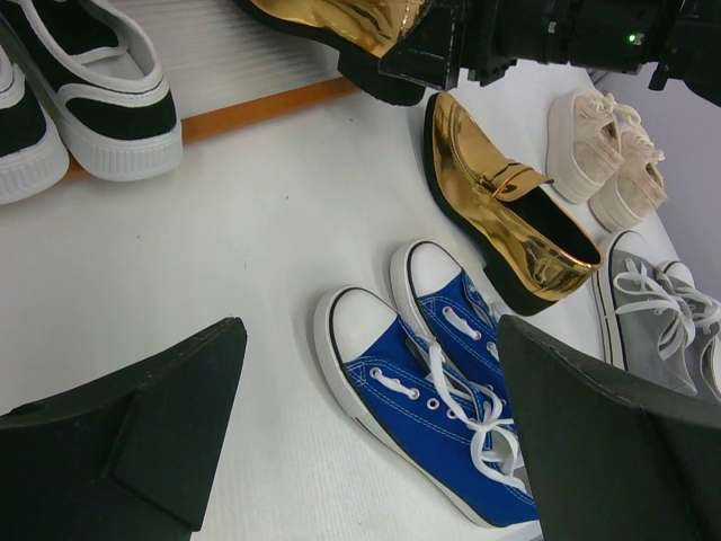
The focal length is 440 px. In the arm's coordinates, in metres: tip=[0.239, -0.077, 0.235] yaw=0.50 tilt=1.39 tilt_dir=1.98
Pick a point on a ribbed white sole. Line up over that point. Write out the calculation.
Ribbed white sole: at (30, 169)
Where the gripper would land: (236, 423)
Error right in the image: about -0.154 m
Error up in the image: about 0.117 m
Image right, in the arm's axes = (cos(yaw), sin(yaw)) = (cos(0.50), sin(0.50)) = (0.878, 0.479)
Image up, in the arm's axes = (-sin(yaw), cos(yaw)) = (-0.479, 0.878)
Move = error right * image right + error up * image up = -0.154 * (0.878, 0.479) + 0.117 * (-0.479, 0.878) = (-0.191, 0.029) m
Target = tip + move = (0.239, -0.077) + (-0.191, 0.029) = (0.048, -0.048) m
Length of the move = sqrt((-0.191)^2 + 0.029^2) = 0.193 m
Lined up before moving (within 0.02 m)? 0.193 >= 0.02, so no
